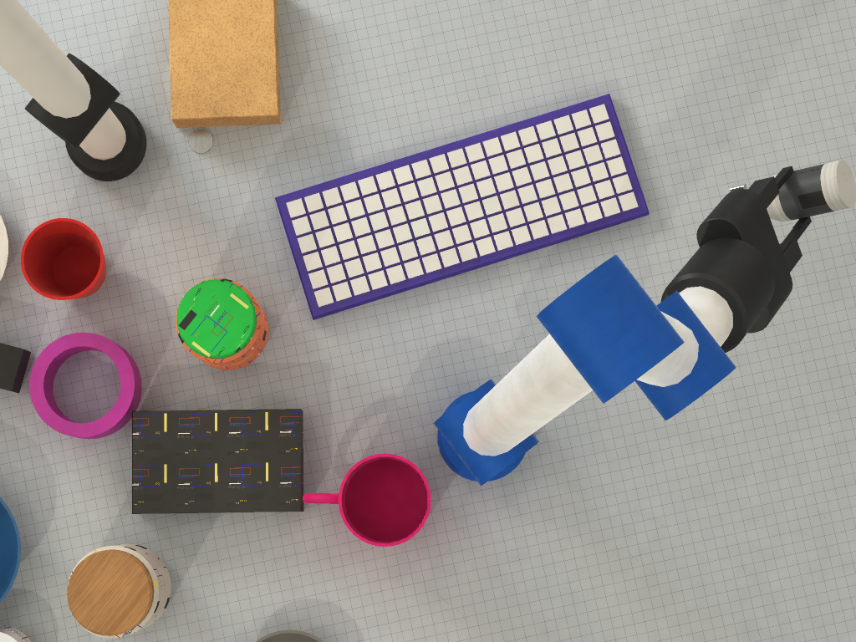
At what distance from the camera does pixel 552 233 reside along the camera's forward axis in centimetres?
185.1

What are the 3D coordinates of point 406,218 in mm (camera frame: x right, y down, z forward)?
(-22, -104, 1852)

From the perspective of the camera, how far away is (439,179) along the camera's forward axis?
1854 mm

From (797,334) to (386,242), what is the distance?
42.8 centimetres

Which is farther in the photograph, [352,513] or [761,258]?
[352,513]

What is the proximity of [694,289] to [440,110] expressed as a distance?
1.650ft

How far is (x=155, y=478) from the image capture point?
179.9 cm

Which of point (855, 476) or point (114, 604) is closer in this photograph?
point (114, 604)

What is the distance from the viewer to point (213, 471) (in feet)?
5.91

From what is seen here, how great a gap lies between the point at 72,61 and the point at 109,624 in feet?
1.71

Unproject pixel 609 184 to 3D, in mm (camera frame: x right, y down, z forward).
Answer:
(184, -139, 1854)

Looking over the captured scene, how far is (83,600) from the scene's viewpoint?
67.40 inches

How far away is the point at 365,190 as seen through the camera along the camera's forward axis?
6.076 feet

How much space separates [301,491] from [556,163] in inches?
16.49

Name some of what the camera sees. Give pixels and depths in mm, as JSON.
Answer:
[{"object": "bottle", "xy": [814, 192], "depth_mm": 1635}]

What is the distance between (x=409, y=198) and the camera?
6.075 ft

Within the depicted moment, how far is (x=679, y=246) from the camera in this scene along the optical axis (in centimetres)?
186.5

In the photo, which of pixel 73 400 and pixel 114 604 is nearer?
pixel 114 604
